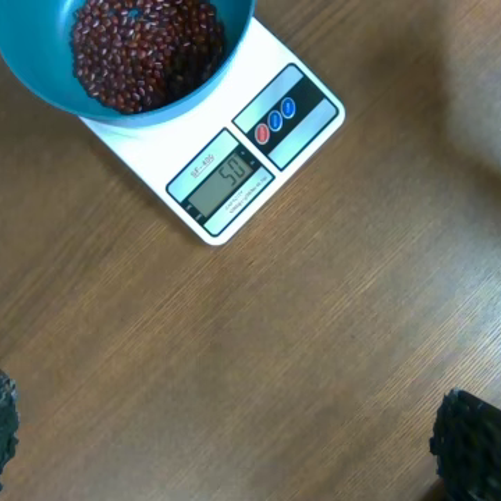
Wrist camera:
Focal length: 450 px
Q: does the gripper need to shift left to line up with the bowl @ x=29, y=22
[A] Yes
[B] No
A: [A] Yes
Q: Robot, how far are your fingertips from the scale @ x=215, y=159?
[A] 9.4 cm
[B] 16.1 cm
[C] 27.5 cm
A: [C] 27.5 cm
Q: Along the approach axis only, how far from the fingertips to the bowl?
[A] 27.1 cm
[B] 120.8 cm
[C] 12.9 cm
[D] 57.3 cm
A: [A] 27.1 cm
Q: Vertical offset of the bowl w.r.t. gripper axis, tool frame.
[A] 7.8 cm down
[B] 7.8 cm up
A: [B] 7.8 cm up
